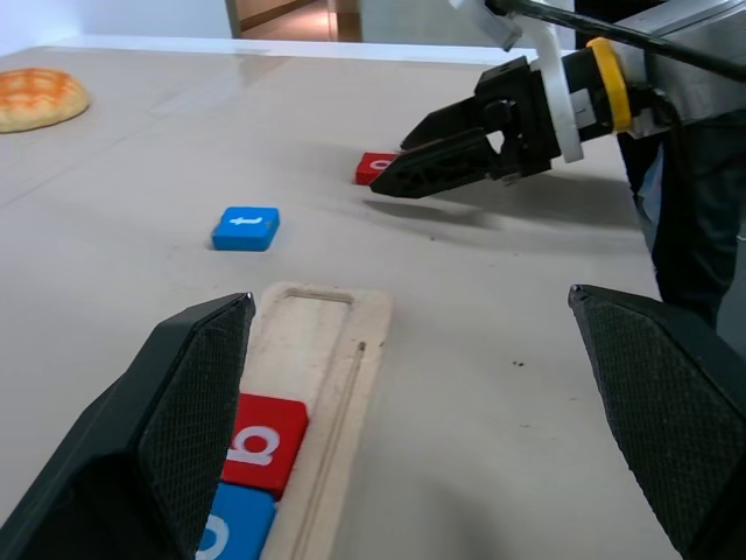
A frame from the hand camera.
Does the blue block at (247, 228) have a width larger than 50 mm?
nope
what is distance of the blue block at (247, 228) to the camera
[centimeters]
24.6
